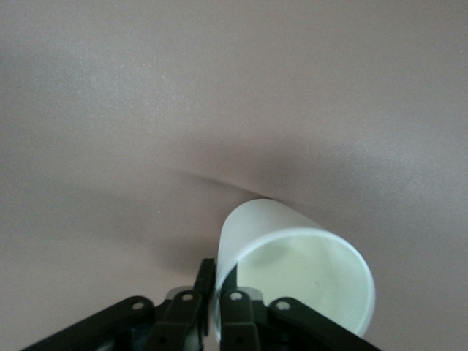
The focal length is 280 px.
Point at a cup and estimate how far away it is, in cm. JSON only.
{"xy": [292, 273], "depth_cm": 20.5}
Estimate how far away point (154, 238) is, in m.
0.209
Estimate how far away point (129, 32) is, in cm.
18.3
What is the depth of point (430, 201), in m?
0.216
